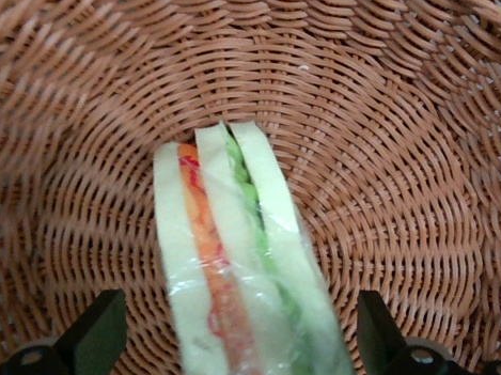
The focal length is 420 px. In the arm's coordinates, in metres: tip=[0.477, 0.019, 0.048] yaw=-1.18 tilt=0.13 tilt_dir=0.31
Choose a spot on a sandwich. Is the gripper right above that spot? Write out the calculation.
Sandwich: pixel (241, 278)
Spot straight below the gripper: (244, 299)
Gap right in the picture ~ 0.000 m
Gap up in the picture ~ 0.016 m
Picture right, in the arm's axes = (cos(yaw), sin(yaw)) = (cos(-1.18), sin(-1.18)) = (0.381, -0.925)
Picture up, in the arm's axes = (-sin(yaw), cos(yaw)) = (0.925, 0.381)
Move = gap right * picture right + gap up * picture up = 0.000 * (0.381, -0.925) + 0.016 * (0.925, 0.381) = (0.015, 0.006) m
Goal = tip + move = (0.477, 0.019) + (0.015, 0.006) = (0.492, 0.025) m
Length of the move = sqrt(0.015**2 + 0.006**2) = 0.016 m
Lined up (within 0.02 m)? 0.016 < 0.02, so yes
